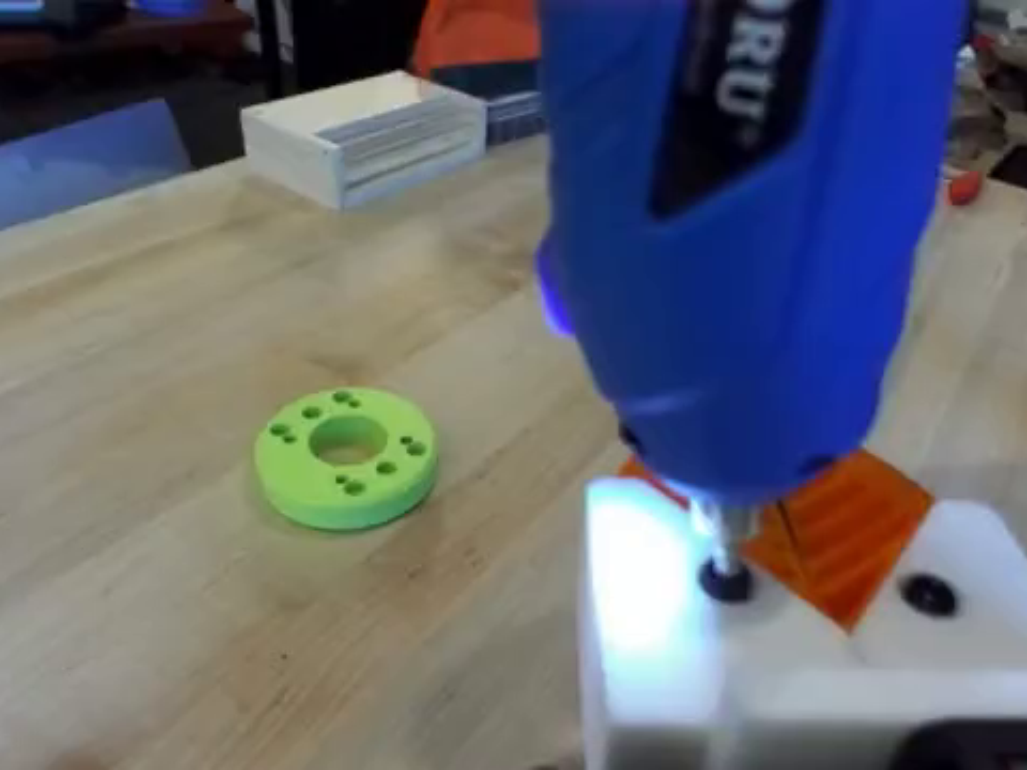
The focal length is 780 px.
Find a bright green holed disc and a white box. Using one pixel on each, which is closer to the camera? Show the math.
Bright green holed disc: pixel (347, 454), depth ≈ 40.1 cm
White box: pixel (366, 131), depth ≈ 63.9 cm
Depths: 40.1 < 63.9
Closer: bright green holed disc
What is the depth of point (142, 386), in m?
0.433
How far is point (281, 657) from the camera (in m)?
0.311
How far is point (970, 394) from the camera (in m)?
0.506
